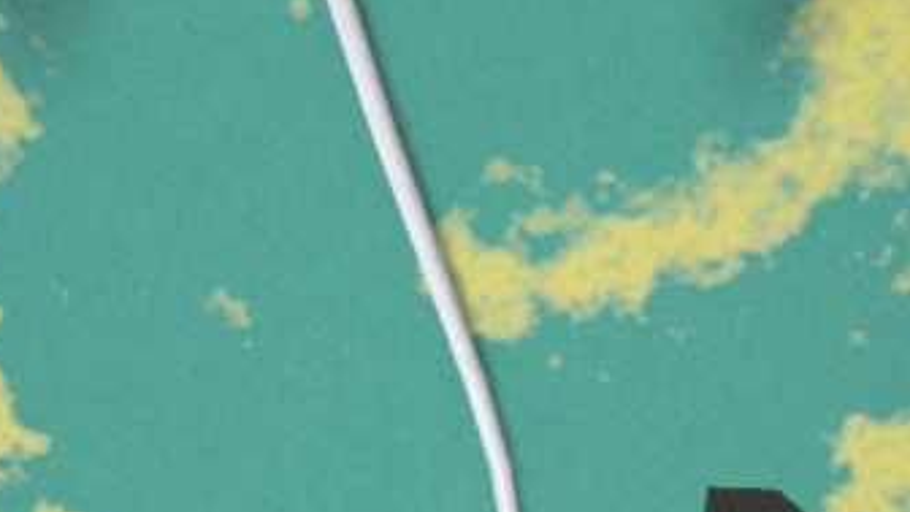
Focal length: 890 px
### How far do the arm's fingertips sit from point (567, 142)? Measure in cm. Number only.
6.4

